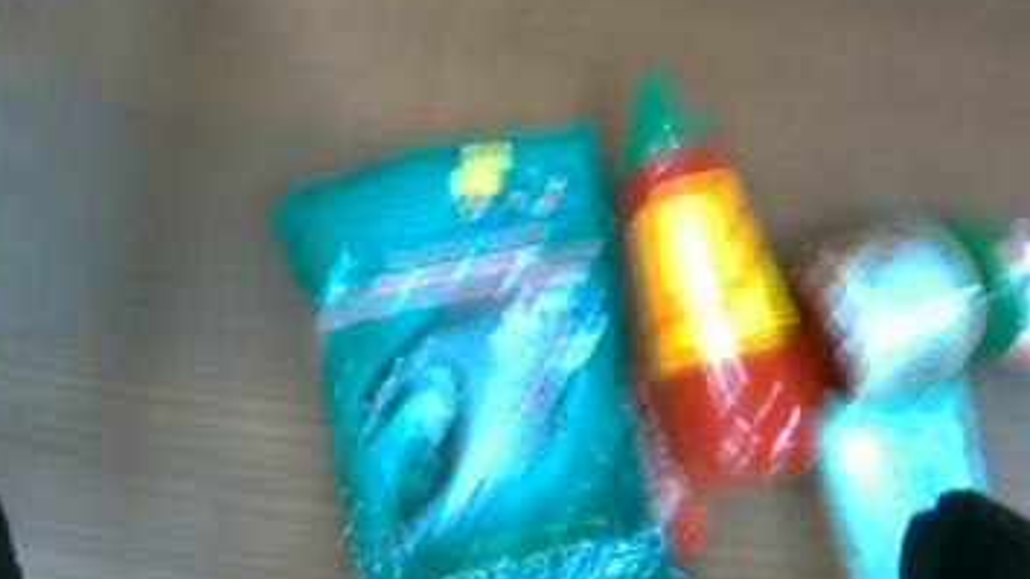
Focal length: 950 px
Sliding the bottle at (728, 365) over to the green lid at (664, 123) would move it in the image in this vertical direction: up.
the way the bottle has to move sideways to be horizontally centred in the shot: left.
